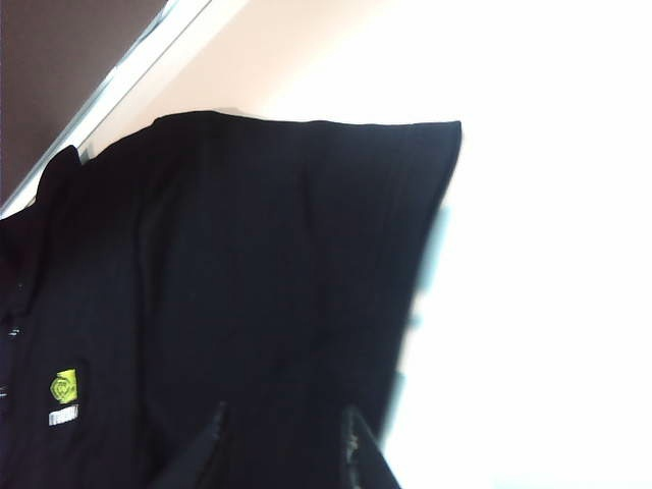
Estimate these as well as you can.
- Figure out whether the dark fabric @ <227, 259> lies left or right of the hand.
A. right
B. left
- B
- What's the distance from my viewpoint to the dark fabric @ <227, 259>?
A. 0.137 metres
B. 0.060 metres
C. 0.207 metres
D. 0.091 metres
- C
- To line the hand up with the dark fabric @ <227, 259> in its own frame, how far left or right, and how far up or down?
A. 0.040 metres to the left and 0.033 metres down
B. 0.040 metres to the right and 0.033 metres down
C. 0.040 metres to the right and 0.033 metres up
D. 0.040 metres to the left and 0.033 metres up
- A
